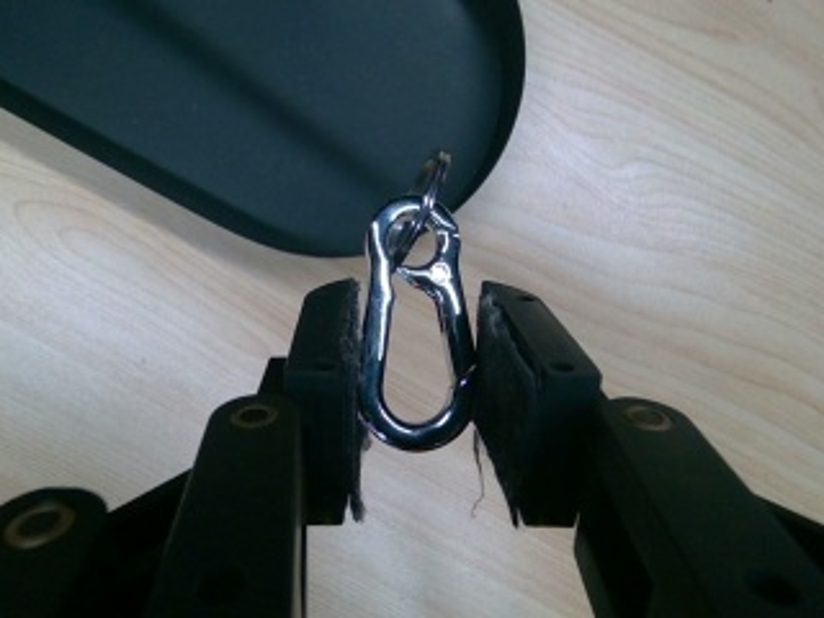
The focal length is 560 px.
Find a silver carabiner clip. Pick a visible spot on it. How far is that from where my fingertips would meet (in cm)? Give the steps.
Where the fingertips would meet: at (416, 341), depth ≈ 11.2 cm
Silver carabiner clip: at (379, 415), depth ≈ 9.3 cm
Ahead = object depth - fingertip depth = 9.3 - 11.2 = -1.9 cm
Right of the fingertips ≈ -0.8 cm
Down from the fingertips ≈ 1.1 cm
Total distance = √(ahead² + right² + down²) = √((-1.9)² + (-0.8)² + 1.1²) = 2.3 cm
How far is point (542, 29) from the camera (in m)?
0.247
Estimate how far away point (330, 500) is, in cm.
8.0
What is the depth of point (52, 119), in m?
0.236
